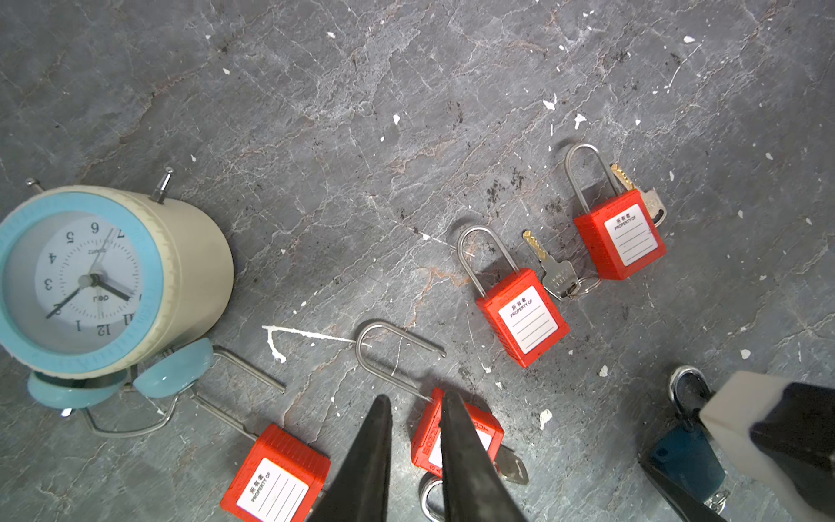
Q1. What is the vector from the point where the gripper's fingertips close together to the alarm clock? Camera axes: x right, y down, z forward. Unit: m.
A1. (-0.138, -0.040, 0.042)

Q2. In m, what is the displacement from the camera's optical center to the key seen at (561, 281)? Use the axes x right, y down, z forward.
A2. (0.100, 0.022, 0.203)

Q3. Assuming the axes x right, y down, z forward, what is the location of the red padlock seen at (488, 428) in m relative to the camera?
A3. (0.043, 0.102, 0.176)

